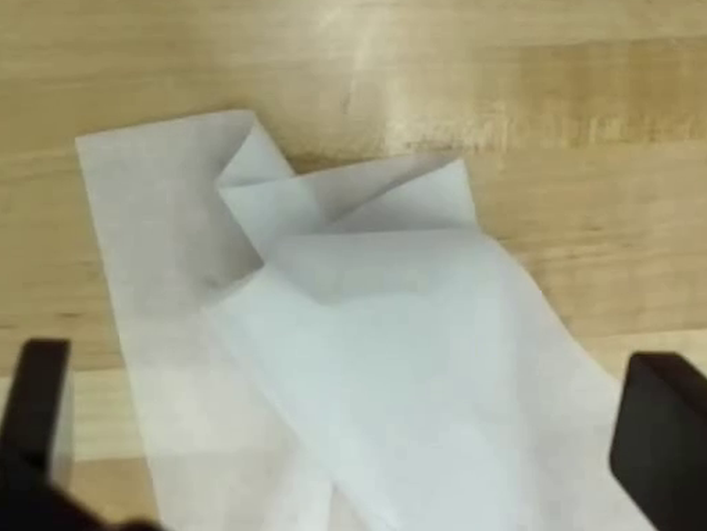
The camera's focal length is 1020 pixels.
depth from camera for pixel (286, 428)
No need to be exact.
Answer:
around 274 mm
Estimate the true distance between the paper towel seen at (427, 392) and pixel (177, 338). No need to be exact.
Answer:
around 71 mm
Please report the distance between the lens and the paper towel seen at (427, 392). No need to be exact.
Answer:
around 288 mm
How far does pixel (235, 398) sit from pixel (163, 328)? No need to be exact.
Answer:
around 27 mm
